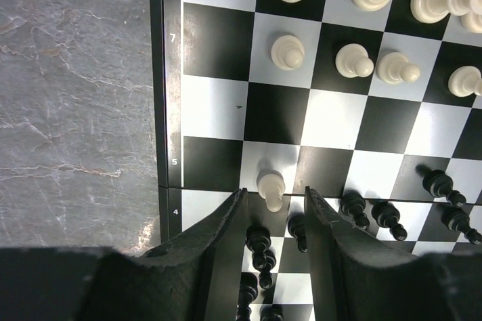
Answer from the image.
side offset from the fingertips to the black pawn at pixel (384, 212):
Right 6.9 cm.
side shift to align with the white pawn at pixel (355, 65):
Right 3.6 cm.
the tiny cream-white pawn at pixel (466, 84) lateral side relative to the gripper:
Right.
the white pawn at pixel (355, 65) ahead of fingertips along the gripper's pointing direction:
3.4 cm.
the black pawn at pixel (384, 212) depth value:
18.4 cm.
